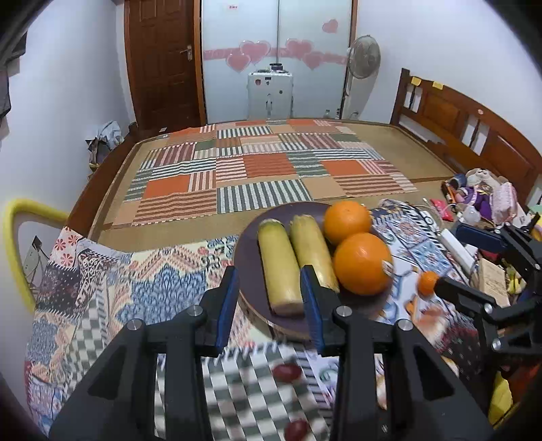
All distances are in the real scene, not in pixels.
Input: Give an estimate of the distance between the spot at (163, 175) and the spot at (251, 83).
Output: Close to 1.12 m.
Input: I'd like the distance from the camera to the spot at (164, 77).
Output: Estimated at 1.76 m.
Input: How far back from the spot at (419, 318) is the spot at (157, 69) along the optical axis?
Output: Just about 1.48 m.
